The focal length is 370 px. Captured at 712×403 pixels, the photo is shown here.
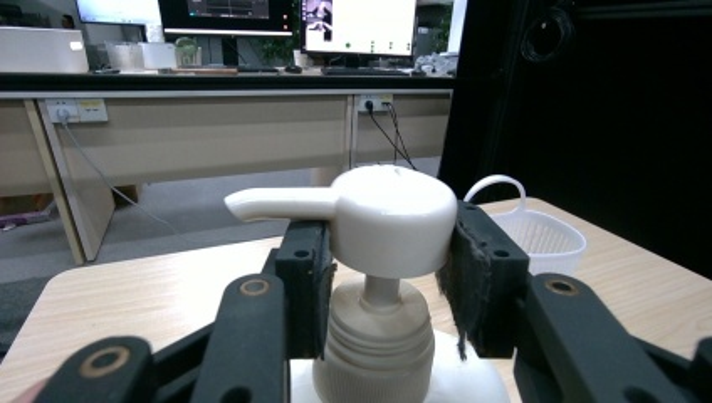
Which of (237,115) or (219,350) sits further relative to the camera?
(237,115)

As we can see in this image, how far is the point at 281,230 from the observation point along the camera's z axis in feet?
6.27

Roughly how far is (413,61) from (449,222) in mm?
2149

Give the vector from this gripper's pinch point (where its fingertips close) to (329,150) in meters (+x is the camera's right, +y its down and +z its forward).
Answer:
(-0.139, -0.263, 1.690)

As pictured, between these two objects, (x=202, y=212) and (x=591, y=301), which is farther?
(x=202, y=212)

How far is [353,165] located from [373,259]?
1.79 meters

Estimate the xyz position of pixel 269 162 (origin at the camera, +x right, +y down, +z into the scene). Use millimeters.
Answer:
(-405, -187, 1706)

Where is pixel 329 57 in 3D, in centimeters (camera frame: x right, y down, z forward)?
(-14.0, -77.2, 194.9)

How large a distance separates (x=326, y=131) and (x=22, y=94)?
3.565 feet

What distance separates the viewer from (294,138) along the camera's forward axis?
1.71 meters

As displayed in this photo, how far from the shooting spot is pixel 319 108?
5.566 ft

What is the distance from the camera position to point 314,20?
180.6 centimetres

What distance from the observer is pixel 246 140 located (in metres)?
1.62

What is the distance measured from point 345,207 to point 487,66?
1477mm

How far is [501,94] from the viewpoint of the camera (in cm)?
139.8

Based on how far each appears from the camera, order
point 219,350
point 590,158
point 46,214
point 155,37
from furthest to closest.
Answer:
point 46,214 > point 155,37 > point 590,158 > point 219,350

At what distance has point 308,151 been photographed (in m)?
1.76

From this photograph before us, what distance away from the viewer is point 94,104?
133.9 centimetres

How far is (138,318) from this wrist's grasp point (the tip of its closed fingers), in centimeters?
37.8

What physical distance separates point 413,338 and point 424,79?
4.235ft

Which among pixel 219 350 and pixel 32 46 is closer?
pixel 219 350

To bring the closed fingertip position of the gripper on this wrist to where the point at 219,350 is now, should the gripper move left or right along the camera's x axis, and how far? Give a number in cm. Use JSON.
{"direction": "left", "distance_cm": 3.0}

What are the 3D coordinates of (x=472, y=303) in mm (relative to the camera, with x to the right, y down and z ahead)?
(26, 23, 82)

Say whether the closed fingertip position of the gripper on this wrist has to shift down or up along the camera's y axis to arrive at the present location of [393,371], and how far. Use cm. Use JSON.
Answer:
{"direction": "down", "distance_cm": 3.5}

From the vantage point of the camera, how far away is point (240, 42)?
191.4cm

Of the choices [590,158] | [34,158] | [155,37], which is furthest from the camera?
[155,37]

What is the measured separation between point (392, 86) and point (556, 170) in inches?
26.35
